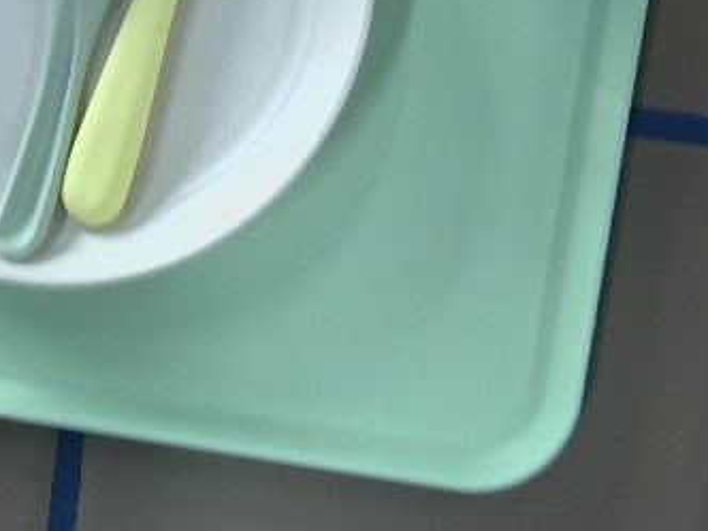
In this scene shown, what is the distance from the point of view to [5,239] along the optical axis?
1.034 feet

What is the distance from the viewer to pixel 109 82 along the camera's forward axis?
0.313 meters

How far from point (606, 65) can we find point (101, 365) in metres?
0.196

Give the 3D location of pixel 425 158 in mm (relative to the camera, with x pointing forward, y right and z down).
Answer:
(330, 24, -35)

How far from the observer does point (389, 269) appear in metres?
0.334

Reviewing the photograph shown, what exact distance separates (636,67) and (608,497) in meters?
0.144

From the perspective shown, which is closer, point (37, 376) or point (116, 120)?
point (116, 120)

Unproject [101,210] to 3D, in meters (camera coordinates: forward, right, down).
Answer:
(0.319, -0.083, -0.018)

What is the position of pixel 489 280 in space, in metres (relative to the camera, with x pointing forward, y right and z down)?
(0.334, 0.045, 0.005)

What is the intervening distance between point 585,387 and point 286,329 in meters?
0.102

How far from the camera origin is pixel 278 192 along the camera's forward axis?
303 millimetres

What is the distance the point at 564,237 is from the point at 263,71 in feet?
0.371

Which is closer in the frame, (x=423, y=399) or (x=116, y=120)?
(x=116, y=120)

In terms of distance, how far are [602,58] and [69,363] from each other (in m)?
0.205

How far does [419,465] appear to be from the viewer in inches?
13.05

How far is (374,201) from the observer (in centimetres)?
33.1

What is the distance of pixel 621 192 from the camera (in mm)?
332

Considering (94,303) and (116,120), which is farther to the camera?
(94,303)

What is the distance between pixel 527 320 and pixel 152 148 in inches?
5.44

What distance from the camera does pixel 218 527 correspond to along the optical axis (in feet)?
1.131

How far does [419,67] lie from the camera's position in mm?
326
